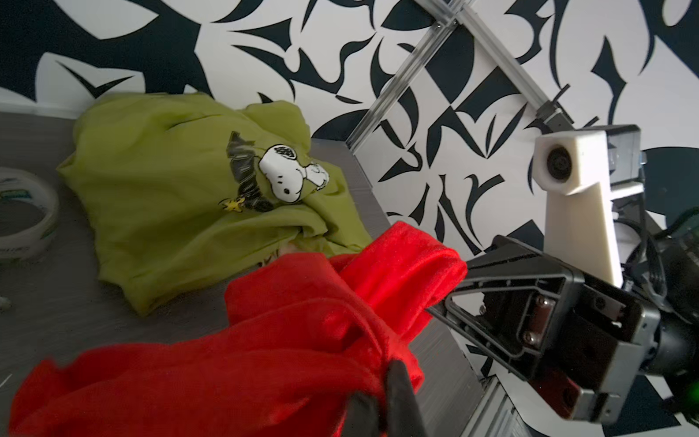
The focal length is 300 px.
Give a pixel on the olive-green fabric shirt, and its distance along the optical axis in centimetres.
(184,177), 43.6cm

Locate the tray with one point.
tray not visible

From the camera's point of view, is the spot at pixel (673,78) or the spot at pixel (501,258) farther away?
the spot at pixel (673,78)

What's the camera depth reading for the spot at pixel (525,321)?
15.7cm

